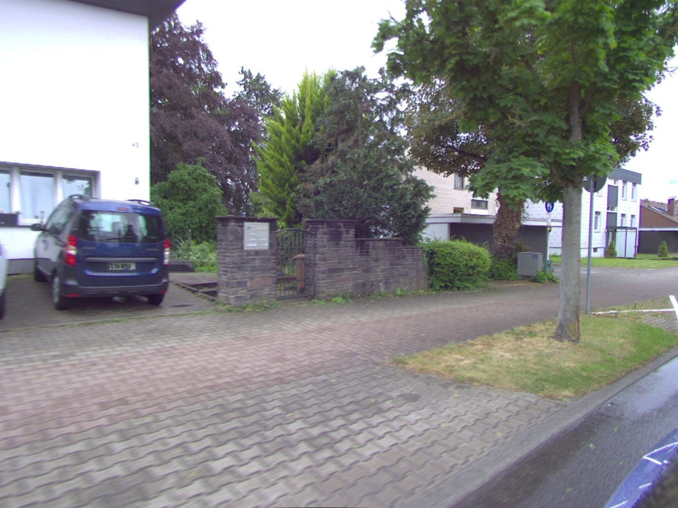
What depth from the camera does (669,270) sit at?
22273 mm

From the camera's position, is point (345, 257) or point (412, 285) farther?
point (412, 285)

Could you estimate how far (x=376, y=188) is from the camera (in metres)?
11.2

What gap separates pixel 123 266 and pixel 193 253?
6191mm

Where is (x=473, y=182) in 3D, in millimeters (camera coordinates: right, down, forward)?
(1899, -983, 6062)

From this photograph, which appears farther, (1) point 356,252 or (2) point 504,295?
(2) point 504,295

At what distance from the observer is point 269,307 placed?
25.5 ft

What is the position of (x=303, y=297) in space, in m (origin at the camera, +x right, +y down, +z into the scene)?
(-0.78, 0.91, 9.12)

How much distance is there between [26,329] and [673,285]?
1865cm

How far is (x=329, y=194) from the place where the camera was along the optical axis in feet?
37.1

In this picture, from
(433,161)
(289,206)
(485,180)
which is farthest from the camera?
(433,161)

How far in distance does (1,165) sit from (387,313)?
9.23 metres

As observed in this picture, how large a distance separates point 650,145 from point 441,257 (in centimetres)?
1041

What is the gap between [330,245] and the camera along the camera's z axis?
9152mm

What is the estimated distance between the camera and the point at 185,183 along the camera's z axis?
16356 millimetres

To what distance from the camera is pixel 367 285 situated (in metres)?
9.98

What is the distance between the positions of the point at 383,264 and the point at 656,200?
6181 centimetres

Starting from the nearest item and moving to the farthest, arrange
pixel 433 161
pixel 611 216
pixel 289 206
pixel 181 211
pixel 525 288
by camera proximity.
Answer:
pixel 525 288
pixel 289 206
pixel 181 211
pixel 433 161
pixel 611 216

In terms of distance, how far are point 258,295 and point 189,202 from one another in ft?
30.4

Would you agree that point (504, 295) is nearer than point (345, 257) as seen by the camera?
No

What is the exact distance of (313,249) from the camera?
9.11 meters

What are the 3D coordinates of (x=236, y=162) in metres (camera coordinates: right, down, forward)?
(-8.96, -7.68, 36.06)

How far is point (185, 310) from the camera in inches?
277
